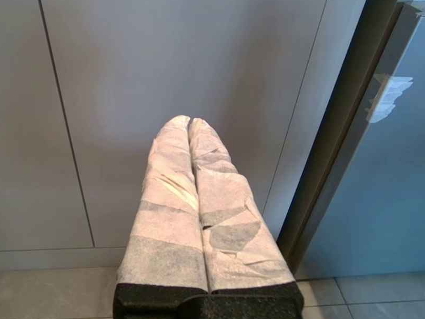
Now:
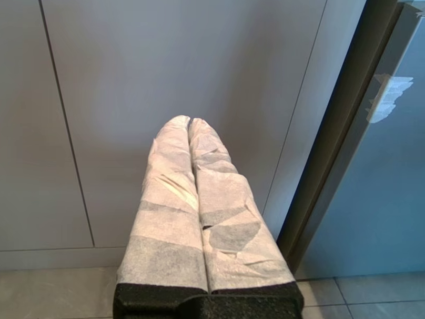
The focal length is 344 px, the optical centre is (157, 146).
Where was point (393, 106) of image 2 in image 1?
[392, 106]
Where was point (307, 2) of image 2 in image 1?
[307, 2]
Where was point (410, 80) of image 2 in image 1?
[409, 80]
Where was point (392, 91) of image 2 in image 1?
[392, 91]
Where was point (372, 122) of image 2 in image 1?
[371, 122]
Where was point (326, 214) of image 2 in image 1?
[326, 214]
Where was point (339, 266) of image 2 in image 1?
[339, 266]
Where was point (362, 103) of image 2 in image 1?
[362, 103]
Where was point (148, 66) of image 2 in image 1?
[148, 66]
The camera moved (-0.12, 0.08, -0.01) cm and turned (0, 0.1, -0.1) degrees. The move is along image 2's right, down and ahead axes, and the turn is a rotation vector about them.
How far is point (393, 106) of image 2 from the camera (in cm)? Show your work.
Same point in image 1: (392, 106)
Lens distortion: small
With the camera's turn undone = (392, 106) rotated by (0, -0.1, 0.1) degrees = (391, 106)
Parallax in x = 391 - 393 = -2 px, too small to triangulate
Depth by eye: about 59.7 cm
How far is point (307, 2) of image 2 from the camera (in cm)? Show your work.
Same point in image 1: (307, 2)
Lens distortion: small
With the camera's turn undone = (307, 2) rotated by (0, -0.1, 0.1) degrees = (307, 2)
Parallax in x = 307 - 307 = 0 px, too small to triangulate
Depth by eye: about 55.5 cm
